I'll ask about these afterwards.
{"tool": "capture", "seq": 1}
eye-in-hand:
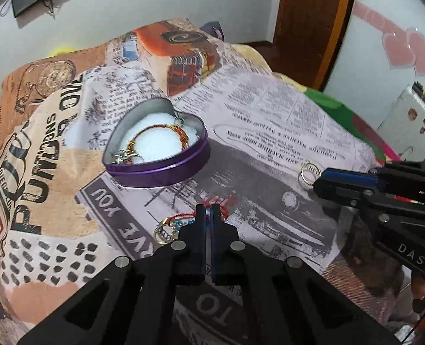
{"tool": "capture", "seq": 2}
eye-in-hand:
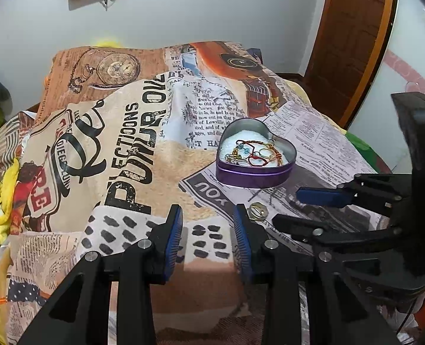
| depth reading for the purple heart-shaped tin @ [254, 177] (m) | 0.200 |
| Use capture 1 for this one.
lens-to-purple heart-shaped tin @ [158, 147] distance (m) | 0.162 |
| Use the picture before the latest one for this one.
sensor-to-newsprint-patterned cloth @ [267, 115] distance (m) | 0.205 |
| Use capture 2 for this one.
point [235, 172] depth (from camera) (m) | 0.199 |
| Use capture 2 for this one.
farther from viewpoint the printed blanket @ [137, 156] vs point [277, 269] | printed blanket @ [137, 156] |
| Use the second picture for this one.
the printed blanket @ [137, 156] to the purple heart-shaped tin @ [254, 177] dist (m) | 0.129 |
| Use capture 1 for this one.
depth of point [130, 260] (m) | 0.067 |
